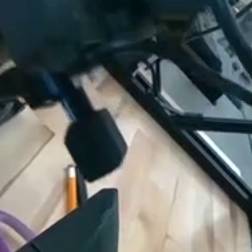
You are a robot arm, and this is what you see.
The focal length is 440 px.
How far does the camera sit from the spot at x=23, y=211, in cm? That's 34.9cm.
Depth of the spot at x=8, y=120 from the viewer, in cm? It's about 41.2cm away.
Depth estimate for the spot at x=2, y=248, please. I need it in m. The camera is 0.305m from the spot at x=2, y=248.
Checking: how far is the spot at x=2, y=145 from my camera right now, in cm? It's 38.2cm away.
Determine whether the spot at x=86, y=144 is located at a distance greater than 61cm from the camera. no
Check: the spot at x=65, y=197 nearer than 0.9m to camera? yes
